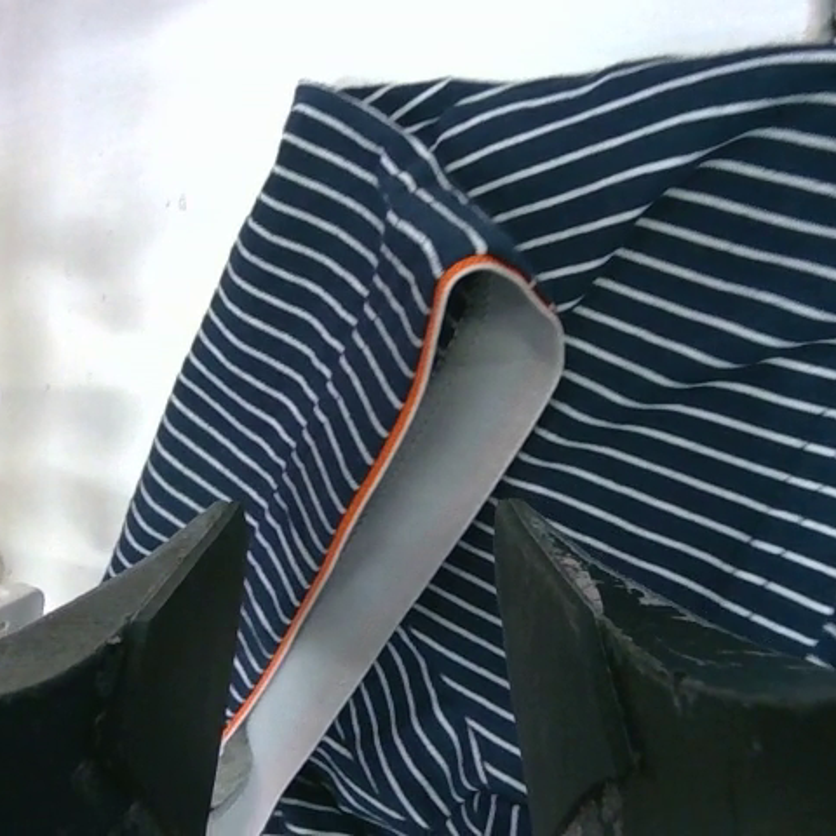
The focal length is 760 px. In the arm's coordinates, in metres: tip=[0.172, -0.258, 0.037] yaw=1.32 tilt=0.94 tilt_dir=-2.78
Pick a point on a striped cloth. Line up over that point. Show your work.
Striped cloth: at (800, 222)
Going straight down, the gripper lands at: (391, 506)
Gap right in the image ≈ 0.068 m
Gap up in the image ≈ 0.054 m
Image right, in the arm's axes = (cos(yaw), sin(yaw)) = (cos(1.32), sin(1.32)) = (0.248, 0.969)
Image up, in the arm's axes = (-sin(yaw), cos(yaw)) = (-0.969, 0.248)
Move = gap right · image right + gap up · image up = 0.068 · (0.248, 0.969) + 0.054 · (-0.969, 0.248) = (-0.035, 0.079) m
Goal = tip + move = (0.172, -0.258) + (-0.035, 0.079) = (0.137, -0.179) m
Distance to move = √((-0.035)² + 0.079²) = 0.086 m
Lined up to begin with (within 0.02 m)? 0.086 ≥ 0.02, so no
